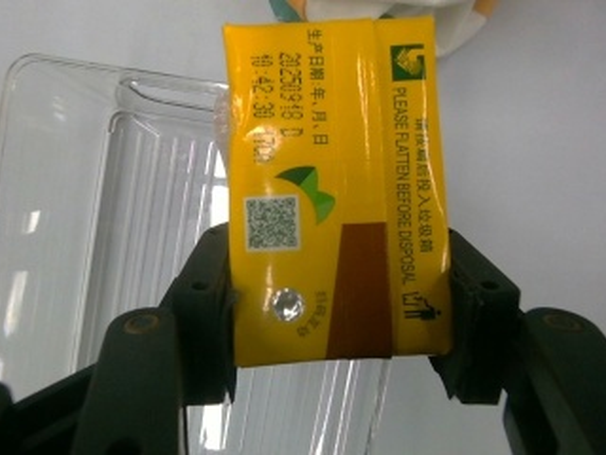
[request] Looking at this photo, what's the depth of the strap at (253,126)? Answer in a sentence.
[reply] The camera can't see the strap from here.
[request] How far away does the carton at (332,190) sit from the point where this was shot? Tell me briefly.
[reply] Looks like 8.0 centimeters.
[request] Locate the tray with one point.
[reply] (76,236)
